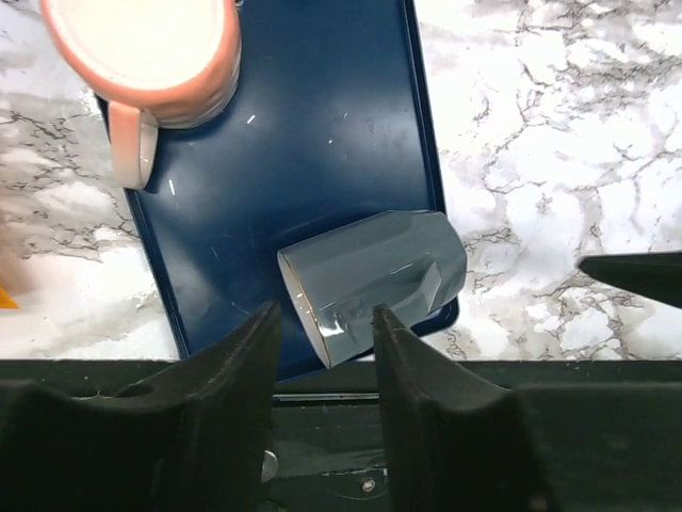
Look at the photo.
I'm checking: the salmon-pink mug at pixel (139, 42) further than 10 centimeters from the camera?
Yes
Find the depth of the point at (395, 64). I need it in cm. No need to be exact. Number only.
30
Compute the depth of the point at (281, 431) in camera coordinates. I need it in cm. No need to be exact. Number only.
34
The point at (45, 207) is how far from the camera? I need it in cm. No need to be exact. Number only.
27
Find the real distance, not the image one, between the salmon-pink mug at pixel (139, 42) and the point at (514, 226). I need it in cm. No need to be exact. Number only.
29
